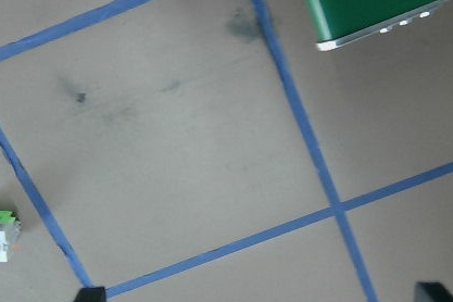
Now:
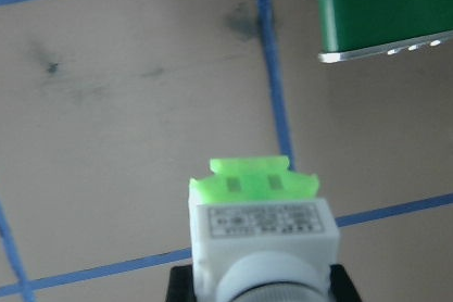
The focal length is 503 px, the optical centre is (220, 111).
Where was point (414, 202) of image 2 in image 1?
[442, 166]
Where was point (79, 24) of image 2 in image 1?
[97, 55]
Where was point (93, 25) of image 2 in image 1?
[109, 54]
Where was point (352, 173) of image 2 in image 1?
[375, 148]
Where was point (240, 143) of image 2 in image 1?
[263, 138]
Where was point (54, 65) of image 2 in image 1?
[82, 95]
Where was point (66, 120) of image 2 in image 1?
[102, 142]
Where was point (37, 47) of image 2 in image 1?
[64, 82]
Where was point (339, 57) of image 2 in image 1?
[335, 44]
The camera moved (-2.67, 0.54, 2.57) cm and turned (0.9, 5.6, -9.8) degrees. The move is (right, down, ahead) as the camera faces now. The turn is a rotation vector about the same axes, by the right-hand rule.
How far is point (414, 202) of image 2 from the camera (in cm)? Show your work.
Match in image 1: (442, 166)
Lens distortion: small
With the camera's turn undone = (442, 166) rotated by (-0.9, -5.6, 9.8) degrees = (374, 204)
Shift in x = 374 - 414 = -40 px
Pixels from centre = 374 - 220 = 154 px
Depth = (focal length × move right - pixels from centre × move ahead) / shift = (503 × (-2.67) - 154 × 2.57) / (-40) = (-1343.01 - 395.78) / (-40) = -1738.79 / (-40) = 43.5 cm
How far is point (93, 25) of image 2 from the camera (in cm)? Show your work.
Match in image 1: (109, 54)
Lens distortion: small
With the camera's turn undone = (109, 54) rotated by (-0.9, -5.6, 9.8) degrees = (68, 38)
Shift in x = 68 - 93 = -25 px
Pixels from centre = 68 - 220 = -152 px
Depth = (focal length × move right - pixels from centre × move ahead) / shift = (503 × (-2.67) - (-152) × 2.57) / (-25) = (-1343.01 - (-390.64)) / (-25) = -952.37 / (-25) = 38.1 cm
